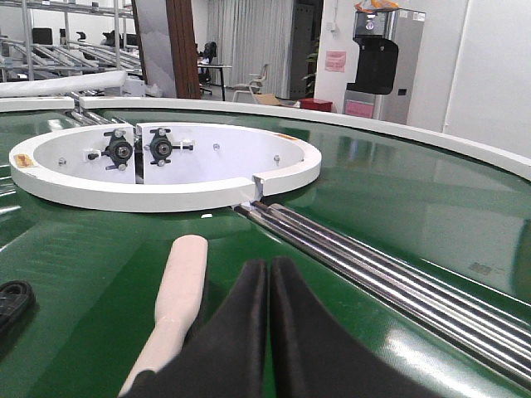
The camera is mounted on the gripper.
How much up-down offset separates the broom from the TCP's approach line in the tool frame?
down by 0.136 m
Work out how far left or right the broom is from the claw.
left by 0.072 m
